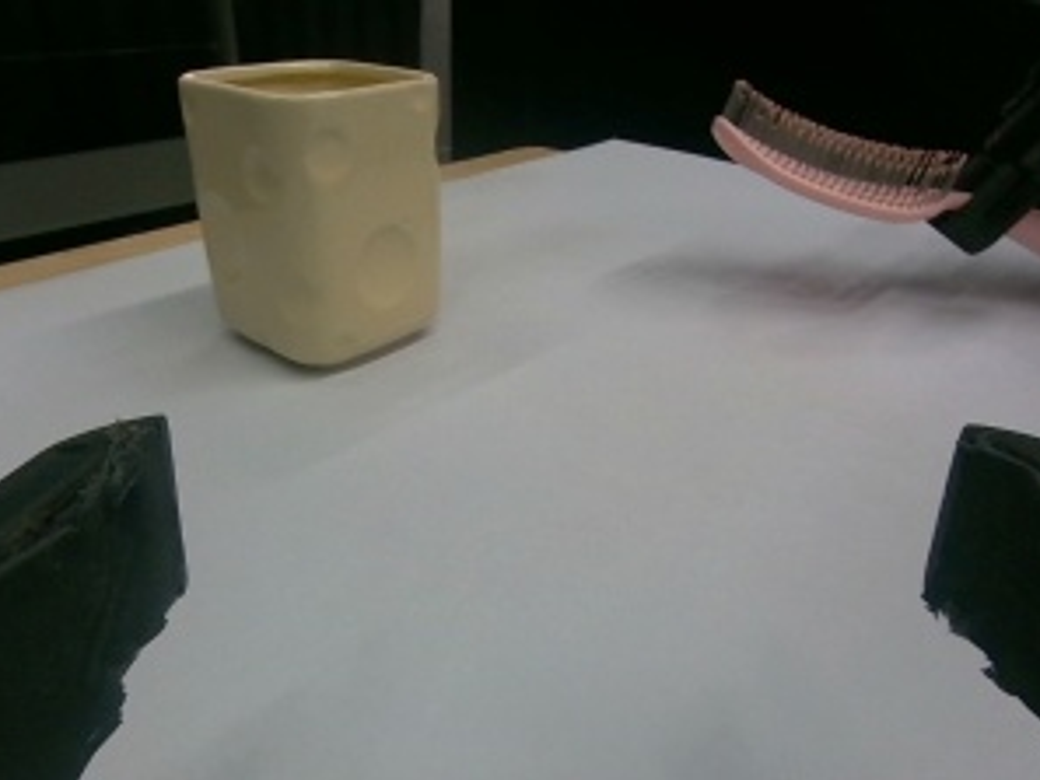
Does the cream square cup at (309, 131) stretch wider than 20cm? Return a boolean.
false

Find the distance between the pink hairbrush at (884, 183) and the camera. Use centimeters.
36.8cm

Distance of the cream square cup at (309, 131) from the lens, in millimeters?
263mm

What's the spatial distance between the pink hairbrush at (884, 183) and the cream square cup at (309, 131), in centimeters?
27.7cm

